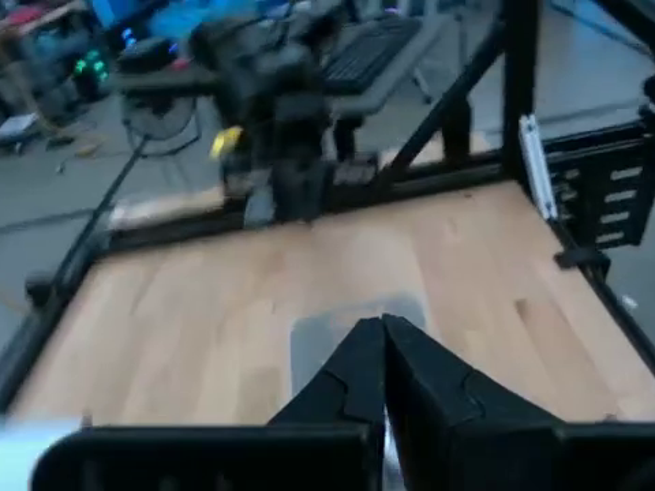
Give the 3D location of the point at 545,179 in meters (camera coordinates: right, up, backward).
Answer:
(0.302, 0.092, -0.606)

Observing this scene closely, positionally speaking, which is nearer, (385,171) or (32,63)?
(385,171)

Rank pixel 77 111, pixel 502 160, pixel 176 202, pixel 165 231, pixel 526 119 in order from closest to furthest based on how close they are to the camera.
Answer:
pixel 526 119 < pixel 502 160 < pixel 165 231 < pixel 176 202 < pixel 77 111

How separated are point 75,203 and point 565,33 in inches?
136.84

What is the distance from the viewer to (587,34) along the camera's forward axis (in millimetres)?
2914

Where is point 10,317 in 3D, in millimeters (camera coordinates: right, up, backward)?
(-1534, -347, -2145)

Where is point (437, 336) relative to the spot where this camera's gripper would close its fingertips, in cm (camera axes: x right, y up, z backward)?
(11.6, -8.5, -40.2)

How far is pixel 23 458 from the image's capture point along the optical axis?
360 millimetres

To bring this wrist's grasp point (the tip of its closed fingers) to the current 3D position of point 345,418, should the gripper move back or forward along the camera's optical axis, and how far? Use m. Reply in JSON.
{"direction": "back", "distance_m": 0.049}

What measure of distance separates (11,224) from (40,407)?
2.816 m

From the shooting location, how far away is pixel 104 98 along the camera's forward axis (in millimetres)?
4357

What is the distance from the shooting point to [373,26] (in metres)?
1.150

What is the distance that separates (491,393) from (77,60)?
5.033 metres

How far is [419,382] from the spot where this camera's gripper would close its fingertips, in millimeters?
37

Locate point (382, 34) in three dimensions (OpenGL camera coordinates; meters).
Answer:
(0.137, 0.522, -1.092)

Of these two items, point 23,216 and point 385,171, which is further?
point 23,216

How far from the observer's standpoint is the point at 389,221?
2.264ft

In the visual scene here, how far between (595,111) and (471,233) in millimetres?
2061

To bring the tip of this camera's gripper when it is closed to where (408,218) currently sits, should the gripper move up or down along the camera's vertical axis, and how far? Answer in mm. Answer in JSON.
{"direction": "up", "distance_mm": 61}

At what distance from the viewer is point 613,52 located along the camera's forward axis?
8.692 feet

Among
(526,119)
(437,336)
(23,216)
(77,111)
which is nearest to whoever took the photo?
(437,336)

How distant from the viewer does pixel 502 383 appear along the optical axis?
0.449 meters

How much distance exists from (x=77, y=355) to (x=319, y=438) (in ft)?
2.304

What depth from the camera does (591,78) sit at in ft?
8.072

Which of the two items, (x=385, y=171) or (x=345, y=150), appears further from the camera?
(x=345, y=150)

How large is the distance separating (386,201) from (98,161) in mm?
3154

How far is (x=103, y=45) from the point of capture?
1.055 metres
